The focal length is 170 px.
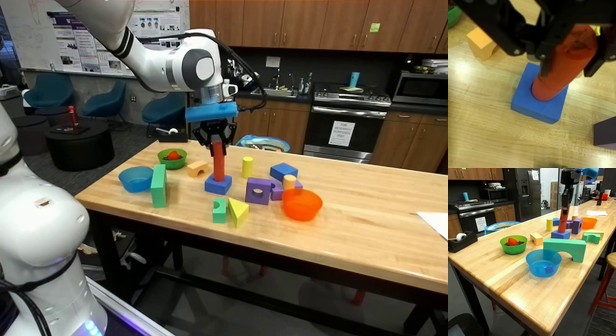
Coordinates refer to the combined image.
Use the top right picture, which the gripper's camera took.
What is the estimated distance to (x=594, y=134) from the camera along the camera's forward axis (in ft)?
1.04

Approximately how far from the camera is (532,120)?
311 mm

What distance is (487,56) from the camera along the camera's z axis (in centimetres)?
33.7

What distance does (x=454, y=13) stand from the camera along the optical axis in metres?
0.33

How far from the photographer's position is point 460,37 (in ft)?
1.16

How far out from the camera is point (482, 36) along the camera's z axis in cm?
31.5

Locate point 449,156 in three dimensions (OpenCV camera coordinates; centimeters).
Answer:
(-12.9, 11.3, 26.6)

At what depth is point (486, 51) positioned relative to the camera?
324mm

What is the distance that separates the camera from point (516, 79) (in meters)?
0.33

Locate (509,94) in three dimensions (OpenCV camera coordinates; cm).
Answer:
(-4.2, 1.9, 31.9)
